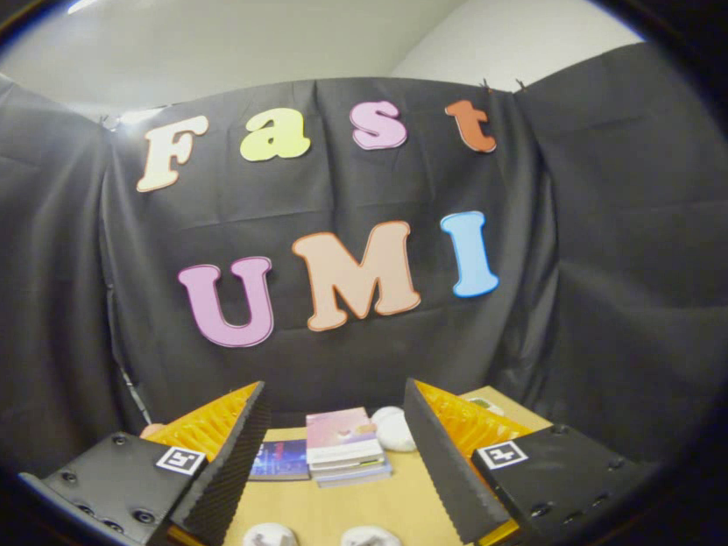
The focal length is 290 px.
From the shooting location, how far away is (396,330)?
2.909ft

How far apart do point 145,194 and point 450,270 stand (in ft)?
3.63

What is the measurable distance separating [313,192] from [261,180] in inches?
6.89

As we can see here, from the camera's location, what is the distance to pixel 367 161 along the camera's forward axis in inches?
34.60

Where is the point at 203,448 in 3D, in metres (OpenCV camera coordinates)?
(-0.055, 0.071, 0.071)

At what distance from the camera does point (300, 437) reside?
26.45 inches

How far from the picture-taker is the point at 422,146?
0.91 m

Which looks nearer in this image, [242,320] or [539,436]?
[539,436]

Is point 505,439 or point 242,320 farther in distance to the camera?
point 242,320

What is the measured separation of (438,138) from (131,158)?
117.5 cm

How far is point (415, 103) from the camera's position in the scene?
0.92 metres

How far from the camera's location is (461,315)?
0.92 metres

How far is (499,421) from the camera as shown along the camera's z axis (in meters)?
0.09

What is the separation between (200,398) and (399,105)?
1.42 meters

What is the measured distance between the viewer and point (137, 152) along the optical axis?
29.66 inches

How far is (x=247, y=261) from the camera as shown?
0.83 meters

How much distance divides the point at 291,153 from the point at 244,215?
27.8 centimetres

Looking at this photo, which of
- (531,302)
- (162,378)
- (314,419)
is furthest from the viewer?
(531,302)

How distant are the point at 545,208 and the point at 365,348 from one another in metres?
0.91

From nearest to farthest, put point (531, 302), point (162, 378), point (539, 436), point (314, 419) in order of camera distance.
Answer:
point (539, 436)
point (314, 419)
point (162, 378)
point (531, 302)

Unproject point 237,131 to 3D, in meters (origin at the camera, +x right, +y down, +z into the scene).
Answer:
(-0.430, -0.573, 0.821)

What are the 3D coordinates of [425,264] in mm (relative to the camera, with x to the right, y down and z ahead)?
(196, -32, 903)

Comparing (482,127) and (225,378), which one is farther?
(482,127)
